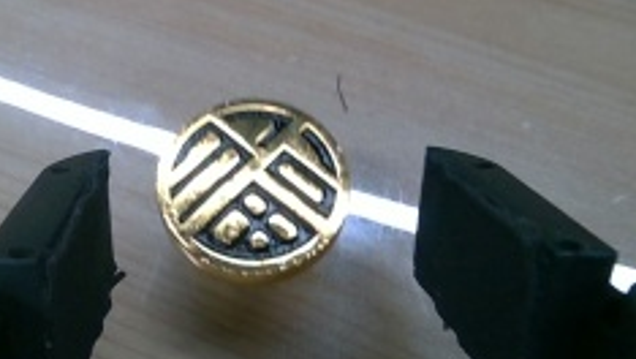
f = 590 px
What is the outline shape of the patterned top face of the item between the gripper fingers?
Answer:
Circular.
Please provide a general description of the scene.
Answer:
A gold-and-black object with a raised geometric pattern rests on a pale wood-grain surface. Two black gripper fingers extend into view, one on either side of it. A bright white strip runs diagonally across the surface behind the object.
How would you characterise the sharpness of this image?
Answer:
Somewhat soft and low in detail.
Please compare the knob located at (254, 186) and the point at (528, 115) and say which is nearer to the camera.
Answer:
The knob located at (254, 186).
